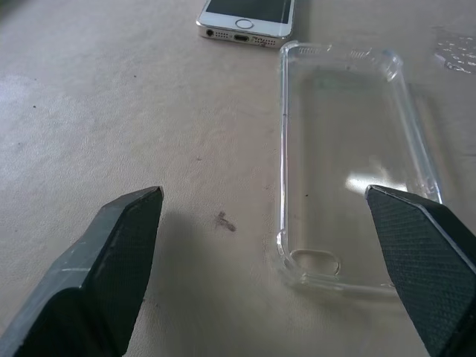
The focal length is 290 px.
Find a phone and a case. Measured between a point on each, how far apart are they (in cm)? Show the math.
Phone: pixel (247, 16), depth ≈ 16.8 cm
Case: pixel (349, 156), depth ≈ 12.6 cm
Difference in the image plane ≈ 9.4 cm
Depth difference = 16.8 - 12.6 = 4.2 cm
Total distance = sqrt(difference in the image plane^2 + depth difference^2) = sqrt(9.4^2 + 4.2^2) = 10.3 cm
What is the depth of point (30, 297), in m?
0.055
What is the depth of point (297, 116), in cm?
13.7
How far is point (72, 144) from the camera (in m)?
0.120
